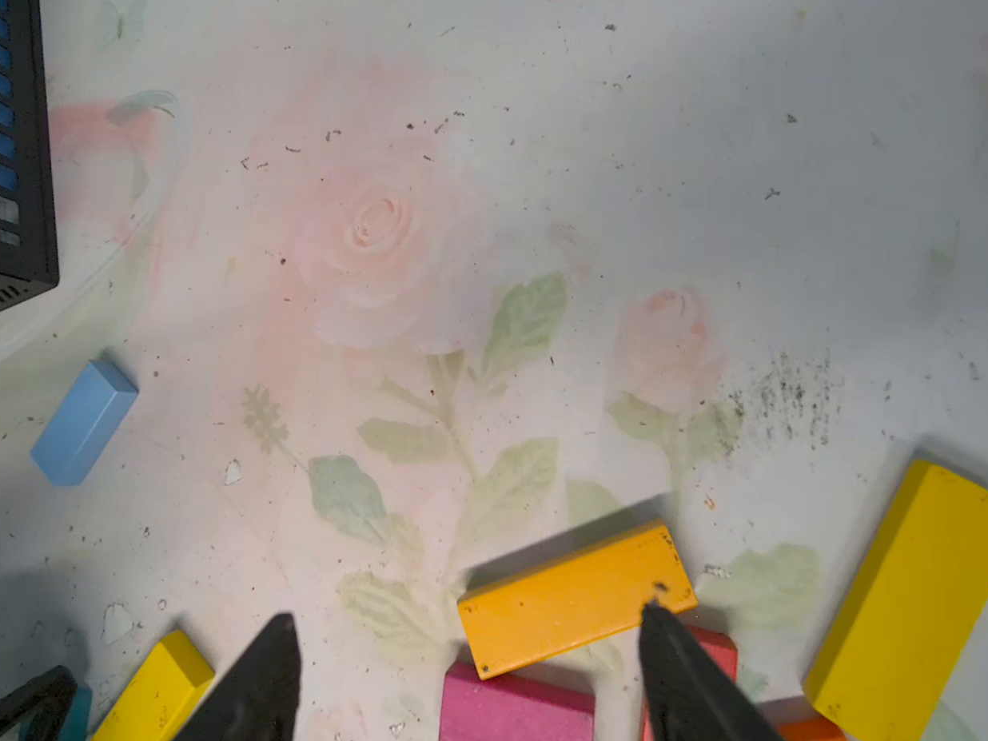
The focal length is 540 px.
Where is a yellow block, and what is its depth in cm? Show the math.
Position in the image: (946, 535)
Endpoints: (850, 734), (972, 482)
Span in the image = sqrt((972 - 850)^2 + (734 - 482)^2) = 280 px
Actual span: about 8.9 cm
Depth = focal length * actual span / span in the image = 540 * 8.9 / 280 = 17.2 cm
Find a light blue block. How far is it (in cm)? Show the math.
Position in the image: (93, 408)
Endpoints: (59, 408), (108, 440)
Span in the image = sqrt((108 - 59)^2 + (440 - 408)^2) = 59 px
Actual span: about 3.3 cm
Depth = focal length * actual span / span in the image = 540 * 3.3 / 59 = 30.2 cm
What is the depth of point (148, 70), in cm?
34.2
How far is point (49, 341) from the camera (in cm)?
33.2
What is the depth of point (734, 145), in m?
0.233
